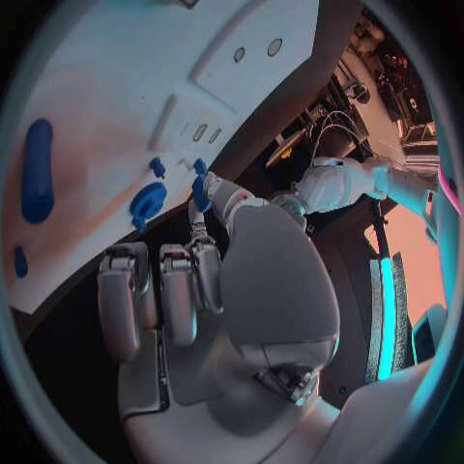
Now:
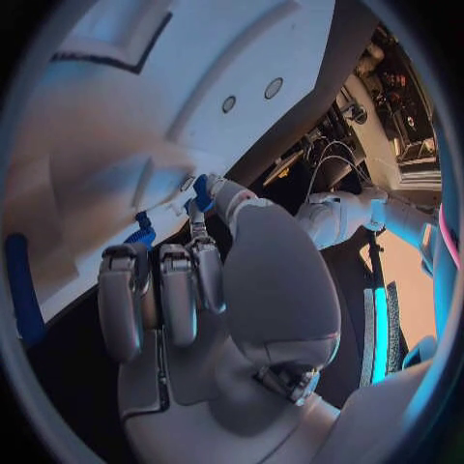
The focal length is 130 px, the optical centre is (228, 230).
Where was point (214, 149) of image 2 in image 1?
[225, 100]
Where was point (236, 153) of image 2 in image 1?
[243, 111]
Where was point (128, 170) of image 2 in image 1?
[152, 102]
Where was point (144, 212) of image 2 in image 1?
[159, 158]
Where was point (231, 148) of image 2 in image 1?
[239, 103]
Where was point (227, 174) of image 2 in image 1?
[234, 138]
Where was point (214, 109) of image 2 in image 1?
[228, 57]
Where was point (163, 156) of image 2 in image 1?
[183, 95]
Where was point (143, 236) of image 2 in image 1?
[155, 189]
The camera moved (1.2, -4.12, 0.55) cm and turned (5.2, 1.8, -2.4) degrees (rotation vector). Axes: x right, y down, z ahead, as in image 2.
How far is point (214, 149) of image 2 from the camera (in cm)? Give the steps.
In image 1: (225, 100)
Lens distortion: too large to triangulate
Depth ≈ 12.7 cm
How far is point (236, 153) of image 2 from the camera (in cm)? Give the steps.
In image 1: (243, 111)
Lens distortion: too large to triangulate
Depth ≈ 17.9 cm
